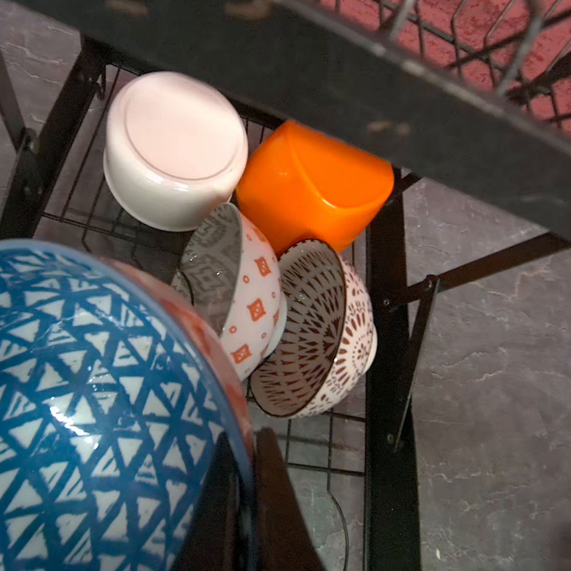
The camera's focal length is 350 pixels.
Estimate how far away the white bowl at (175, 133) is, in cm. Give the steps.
Physical span ≈ 9.4 cm
Opposite edges: (106, 122), (237, 182)
Apparent span = √((237 − 106)² + (182 − 122)²) = 144 px
Depth = focal length × physical span ÷ apparent span = 350 × 9.4 ÷ 144 = 22.8 cm
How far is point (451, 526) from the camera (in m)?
0.296
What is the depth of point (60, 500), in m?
0.129
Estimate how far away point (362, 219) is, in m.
0.254
